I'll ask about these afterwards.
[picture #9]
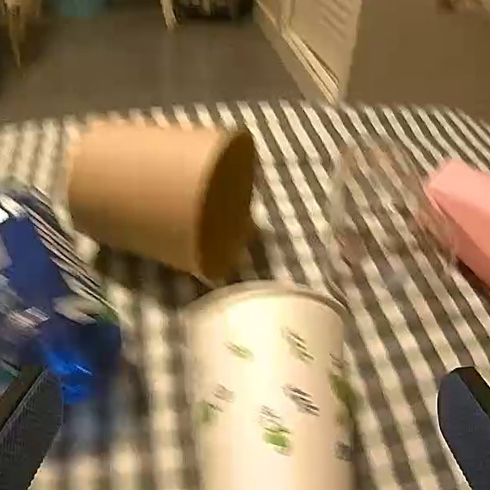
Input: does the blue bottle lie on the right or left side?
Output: left
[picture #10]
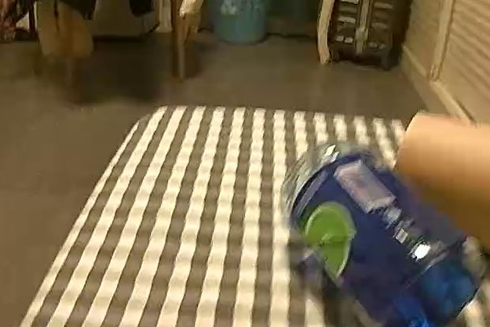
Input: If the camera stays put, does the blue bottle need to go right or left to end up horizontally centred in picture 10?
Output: left
